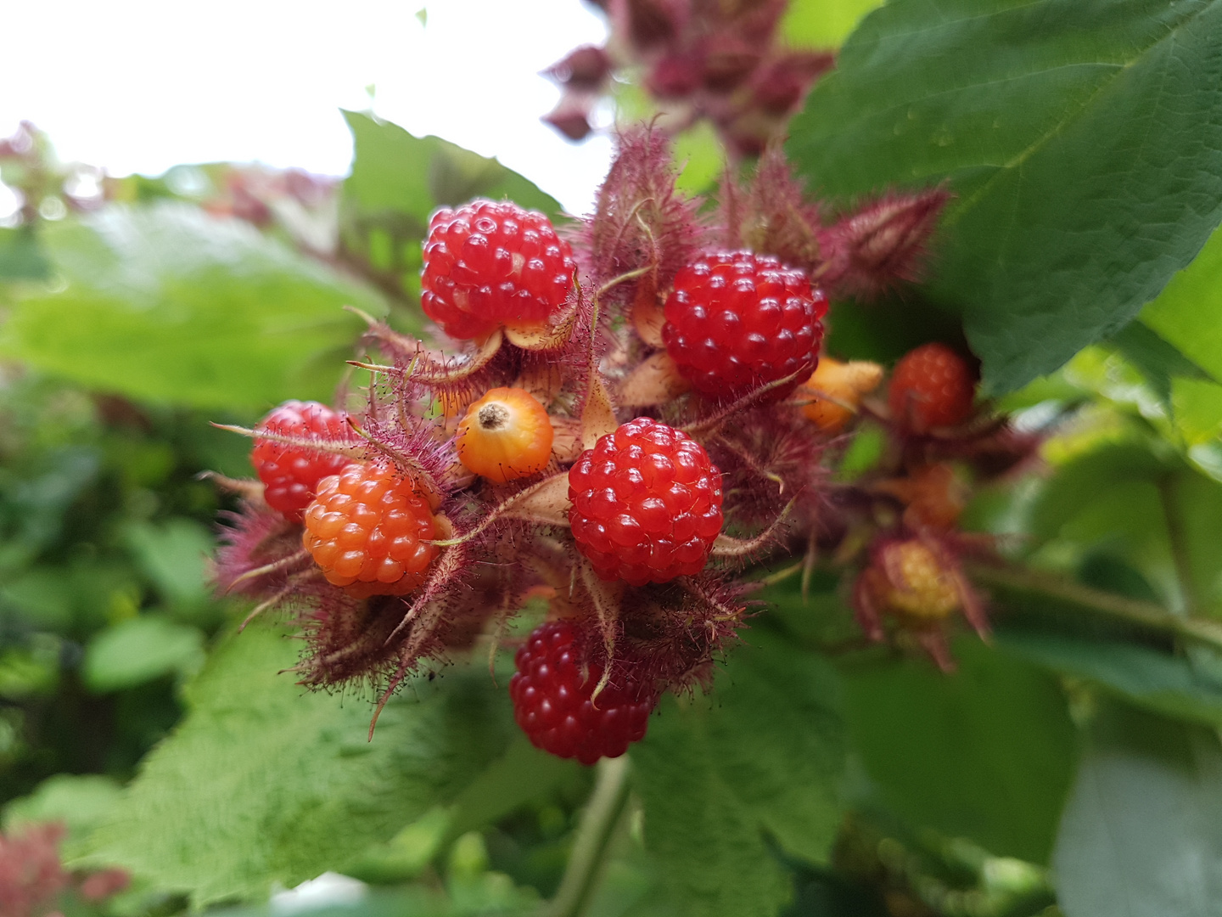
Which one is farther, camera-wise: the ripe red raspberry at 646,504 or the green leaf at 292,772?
The green leaf
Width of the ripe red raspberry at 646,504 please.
Around 0.012m
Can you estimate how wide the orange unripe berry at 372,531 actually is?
Around 0.011m
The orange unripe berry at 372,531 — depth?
Around 0.084m
